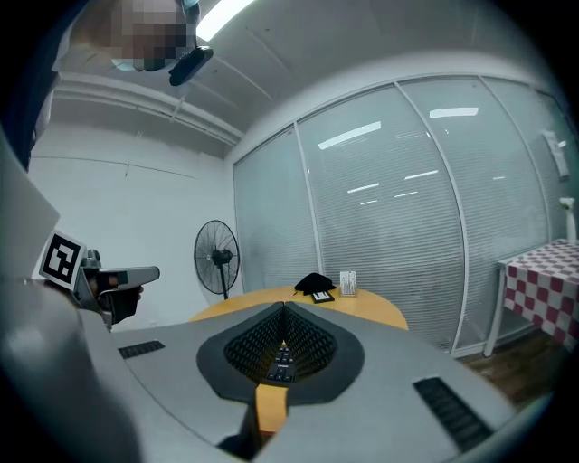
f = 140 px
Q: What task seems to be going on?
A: Operating or demonstrating hand-held grippers
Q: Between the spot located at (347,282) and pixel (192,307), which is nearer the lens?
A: the spot located at (347,282)
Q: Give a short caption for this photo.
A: Gripper's view of a room with glass partitions
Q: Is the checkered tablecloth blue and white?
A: No, the checkered tablecloth is red and white.
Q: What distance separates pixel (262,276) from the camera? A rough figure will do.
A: 148 cm
